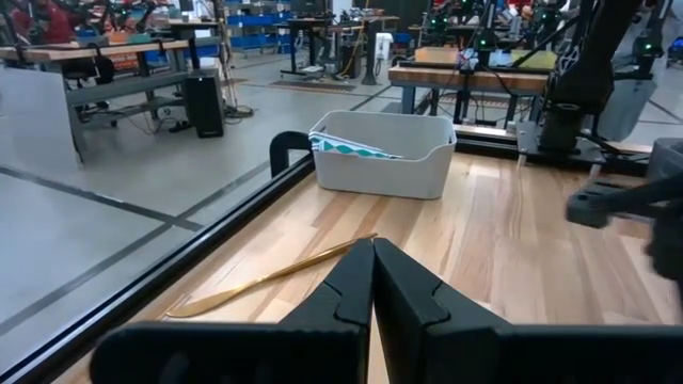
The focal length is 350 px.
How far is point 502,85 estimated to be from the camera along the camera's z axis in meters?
1.48

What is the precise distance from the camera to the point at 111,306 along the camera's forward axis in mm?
277

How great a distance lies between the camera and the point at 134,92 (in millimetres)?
3113

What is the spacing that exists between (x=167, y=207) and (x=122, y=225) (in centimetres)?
26.4

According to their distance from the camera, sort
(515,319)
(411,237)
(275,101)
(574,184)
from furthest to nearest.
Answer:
(275,101), (574,184), (411,237), (515,319)

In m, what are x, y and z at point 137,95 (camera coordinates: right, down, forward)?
(-2.343, -1.130, 3.890)

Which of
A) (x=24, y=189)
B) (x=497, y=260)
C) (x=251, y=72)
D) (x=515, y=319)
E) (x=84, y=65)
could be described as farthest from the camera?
(x=251, y=72)

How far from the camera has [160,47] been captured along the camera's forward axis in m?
3.21

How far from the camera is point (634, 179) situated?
528 millimetres

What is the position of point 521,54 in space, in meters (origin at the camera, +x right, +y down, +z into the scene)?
(0.870, -0.687, 1.681)

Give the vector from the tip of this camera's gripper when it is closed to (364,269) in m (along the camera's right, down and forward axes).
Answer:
(-0.005, -0.002, -0.028)

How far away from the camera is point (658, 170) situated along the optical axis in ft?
1.42

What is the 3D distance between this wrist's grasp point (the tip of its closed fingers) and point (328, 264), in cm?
25.0

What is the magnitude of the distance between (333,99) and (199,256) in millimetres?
4417

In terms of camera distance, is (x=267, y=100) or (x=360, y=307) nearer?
(x=360, y=307)

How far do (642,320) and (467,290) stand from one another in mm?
140

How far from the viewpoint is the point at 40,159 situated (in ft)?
9.45

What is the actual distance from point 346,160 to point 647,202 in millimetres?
310

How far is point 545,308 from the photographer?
0.30 m

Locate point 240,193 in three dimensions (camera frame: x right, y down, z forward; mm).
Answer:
(-694, -10, 2329)

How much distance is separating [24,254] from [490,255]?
2290 mm

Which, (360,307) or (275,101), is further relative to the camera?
(275,101)

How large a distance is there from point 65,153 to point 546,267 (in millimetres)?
3506

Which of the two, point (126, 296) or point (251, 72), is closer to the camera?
point (126, 296)

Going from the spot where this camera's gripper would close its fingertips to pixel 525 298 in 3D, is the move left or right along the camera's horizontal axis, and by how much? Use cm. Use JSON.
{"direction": "right", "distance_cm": 15.4}

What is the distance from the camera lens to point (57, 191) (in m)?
2.38

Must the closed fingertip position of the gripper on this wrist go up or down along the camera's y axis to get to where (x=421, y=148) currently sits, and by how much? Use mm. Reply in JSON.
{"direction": "up", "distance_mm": 94}
